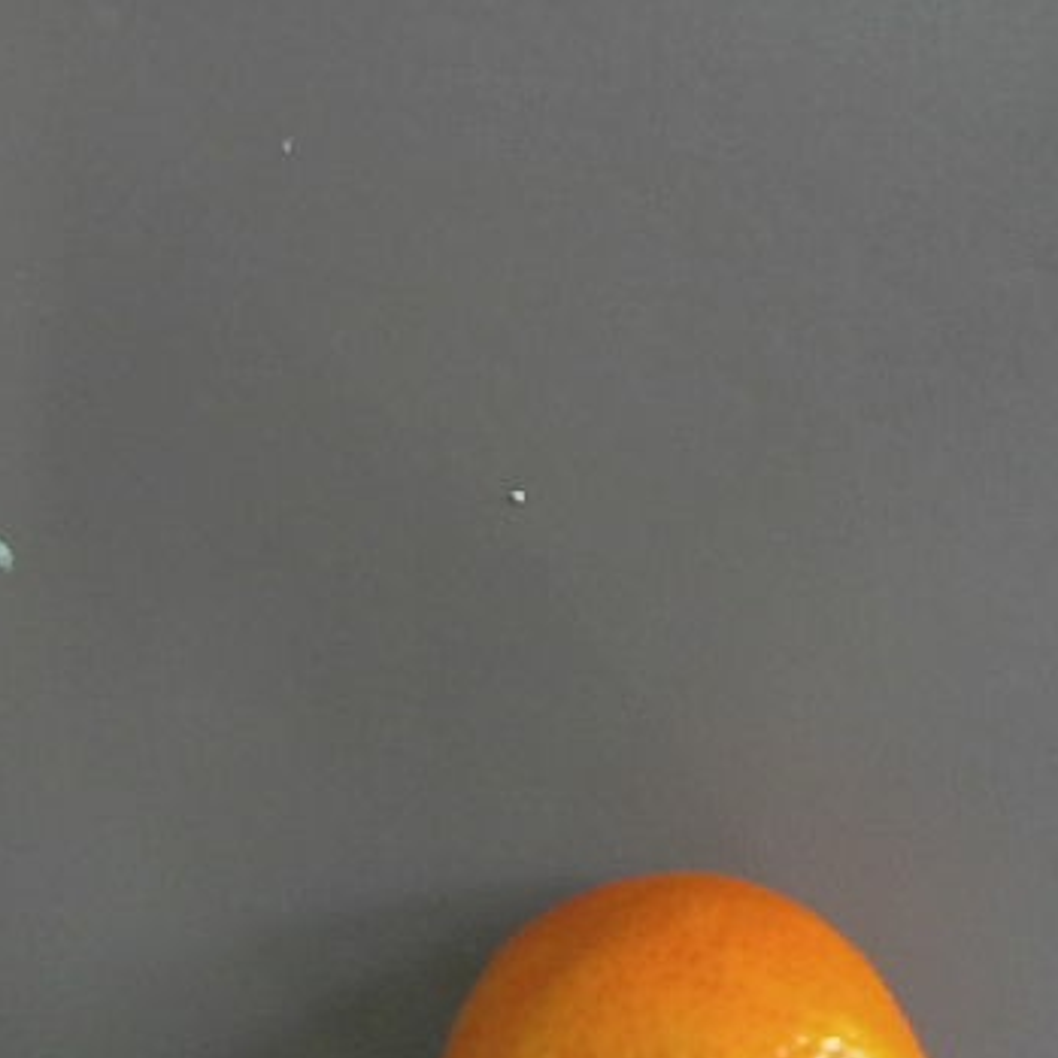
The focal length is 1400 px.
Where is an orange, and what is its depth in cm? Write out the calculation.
Position in the image: (659, 977)
Edges: (480, 977), (877, 977)
Span in pixels = 877 - 480 = 397 px
True span ~ 5.4 cm
Depth = focal length * true span / span in pixels = 1400 * 5.4 / 397 = 19.0 cm
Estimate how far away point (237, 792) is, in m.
0.22
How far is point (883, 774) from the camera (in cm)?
21.9
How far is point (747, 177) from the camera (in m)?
0.23
